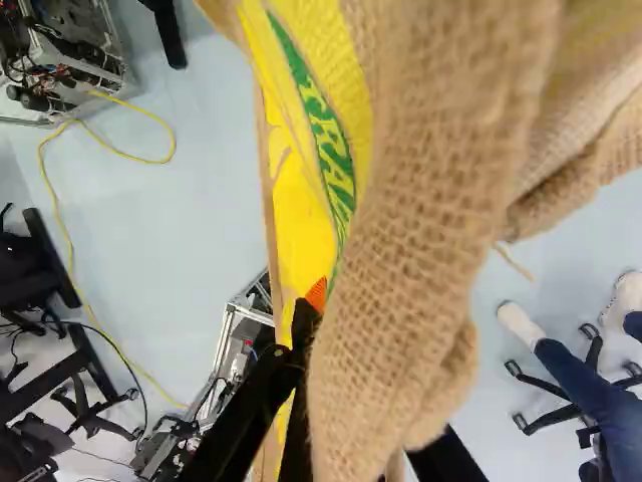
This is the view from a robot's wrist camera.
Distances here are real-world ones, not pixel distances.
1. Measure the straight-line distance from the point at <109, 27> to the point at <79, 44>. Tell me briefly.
~183 mm
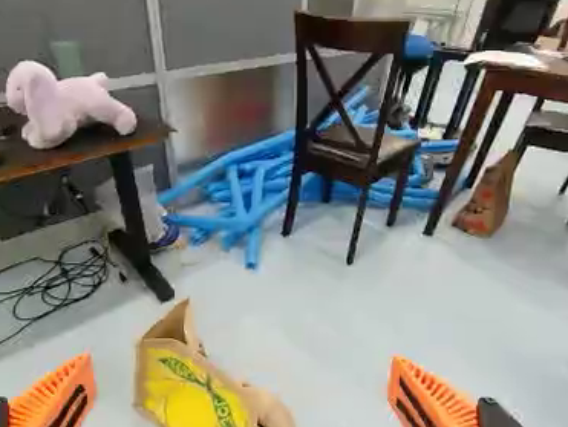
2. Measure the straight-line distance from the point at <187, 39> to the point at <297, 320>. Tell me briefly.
~1255 mm
